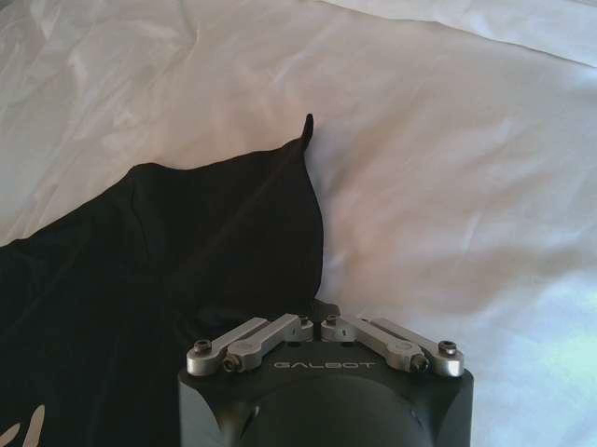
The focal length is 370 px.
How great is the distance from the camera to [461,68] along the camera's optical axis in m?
0.256

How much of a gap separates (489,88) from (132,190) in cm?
31.6

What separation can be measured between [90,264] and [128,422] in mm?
153

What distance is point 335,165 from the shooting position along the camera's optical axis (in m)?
0.273

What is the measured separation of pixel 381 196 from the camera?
0.788ft

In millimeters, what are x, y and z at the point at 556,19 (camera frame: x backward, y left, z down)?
(-219, -158, -125)

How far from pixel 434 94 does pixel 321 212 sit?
116 millimetres

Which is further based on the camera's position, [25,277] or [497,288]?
[25,277]

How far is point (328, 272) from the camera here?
0.775 ft

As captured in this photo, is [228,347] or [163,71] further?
[163,71]

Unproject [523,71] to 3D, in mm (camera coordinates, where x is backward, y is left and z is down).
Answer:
(-233, -148, -100)

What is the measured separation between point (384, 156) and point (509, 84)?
9.0 centimetres

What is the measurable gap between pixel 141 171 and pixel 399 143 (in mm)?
247

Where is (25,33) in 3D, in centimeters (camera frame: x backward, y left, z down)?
(-82.8, 61.3, -44.1)

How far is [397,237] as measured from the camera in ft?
0.727

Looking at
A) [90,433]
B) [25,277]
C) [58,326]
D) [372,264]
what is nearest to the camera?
[372,264]

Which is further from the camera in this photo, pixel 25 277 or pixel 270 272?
pixel 25 277

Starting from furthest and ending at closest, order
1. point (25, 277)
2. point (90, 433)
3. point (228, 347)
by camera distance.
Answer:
point (25, 277) > point (90, 433) > point (228, 347)

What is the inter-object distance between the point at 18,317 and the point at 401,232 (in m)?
0.349

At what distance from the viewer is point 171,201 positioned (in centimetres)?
32.9

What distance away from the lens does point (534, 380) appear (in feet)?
0.543

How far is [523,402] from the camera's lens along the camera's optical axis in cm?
16.4

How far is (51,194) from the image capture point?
0.433 meters
